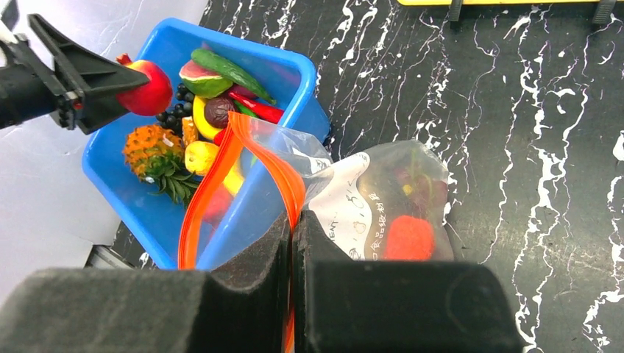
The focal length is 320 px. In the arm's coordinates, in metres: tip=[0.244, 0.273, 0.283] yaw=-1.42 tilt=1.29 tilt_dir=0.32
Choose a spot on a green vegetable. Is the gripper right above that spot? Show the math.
Green vegetable: pixel (207, 59)
Where the gripper would land: (420, 264)
Gap right in the image ≈ -0.259 m
Gap up in the image ≈ 0.320 m
Image right, in the arm's axes = (cos(yaw), sin(yaw)) = (cos(-1.42), sin(-1.42)) = (0.150, -0.989)
Image up, in the arm's axes = (-sin(yaw), cos(yaw)) = (0.989, 0.150)
Move = gap right * image right + gap up * image up = -0.259 * (0.150, -0.989) + 0.320 * (0.989, 0.150) = (0.278, 0.304) m
New position = tip + move = (0.244, 0.273) + (0.278, 0.304) = (0.522, 0.577) m
Distance to move = sqrt(0.278^2 + 0.304^2) = 0.412 m
Lined up (within 0.02 m)? 0.412 >= 0.02, so no
